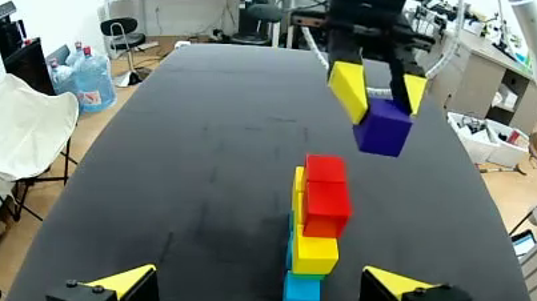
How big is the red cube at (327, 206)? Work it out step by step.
Physical size ≈ 4.0 cm
Edges: (326, 236), (329, 182)
Apparent size = √((329 - 326)² + (236 - 182)²) = 54 px
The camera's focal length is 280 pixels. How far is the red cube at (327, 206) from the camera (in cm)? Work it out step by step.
Distance = focal length · physical size / apparent size = 280 · 4.0 / 54 = 20.7 cm
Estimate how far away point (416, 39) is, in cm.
21.0
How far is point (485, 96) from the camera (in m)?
1.536
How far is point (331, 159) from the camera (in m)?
0.232
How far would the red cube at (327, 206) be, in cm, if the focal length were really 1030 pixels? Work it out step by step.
Distance = focal length · physical size / apparent size = 1030 · 4.0 / 54 = 76.3 cm
